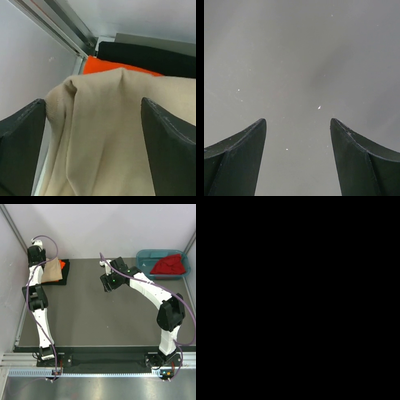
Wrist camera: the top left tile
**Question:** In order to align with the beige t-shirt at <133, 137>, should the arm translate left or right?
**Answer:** Right!

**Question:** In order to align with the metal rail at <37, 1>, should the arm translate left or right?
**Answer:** Left!

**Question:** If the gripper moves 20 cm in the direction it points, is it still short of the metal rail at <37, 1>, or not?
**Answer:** No.

